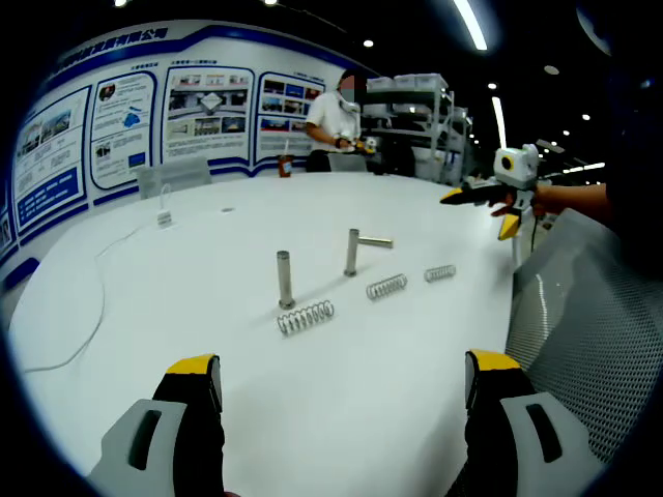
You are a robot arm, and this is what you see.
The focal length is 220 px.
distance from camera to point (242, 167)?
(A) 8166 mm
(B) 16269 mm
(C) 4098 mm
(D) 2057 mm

D

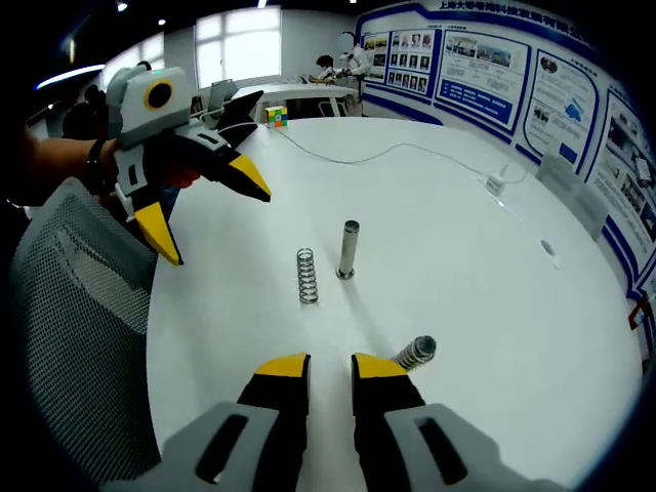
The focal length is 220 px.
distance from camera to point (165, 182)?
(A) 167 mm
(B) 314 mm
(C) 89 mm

A

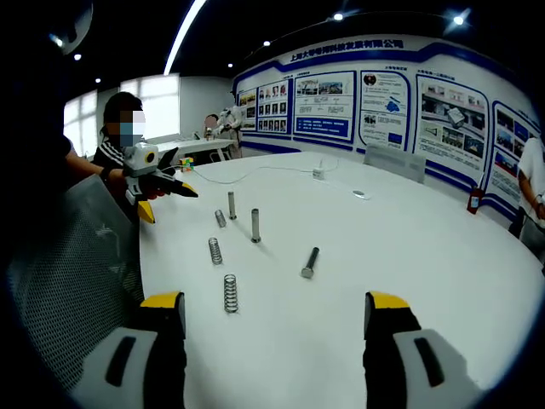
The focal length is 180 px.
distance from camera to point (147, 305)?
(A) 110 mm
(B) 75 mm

B

